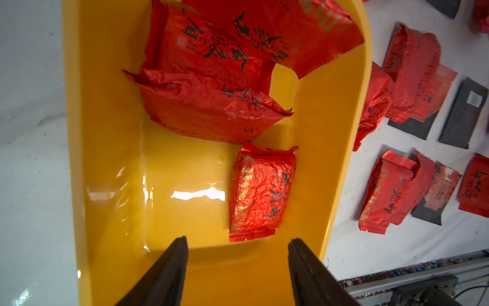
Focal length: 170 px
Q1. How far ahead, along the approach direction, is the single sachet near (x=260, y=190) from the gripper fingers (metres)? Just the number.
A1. 0.061

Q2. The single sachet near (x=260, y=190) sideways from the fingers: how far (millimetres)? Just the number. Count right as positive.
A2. 18

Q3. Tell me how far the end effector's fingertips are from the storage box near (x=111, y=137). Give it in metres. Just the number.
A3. 0.099

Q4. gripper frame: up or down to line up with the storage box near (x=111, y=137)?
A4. up

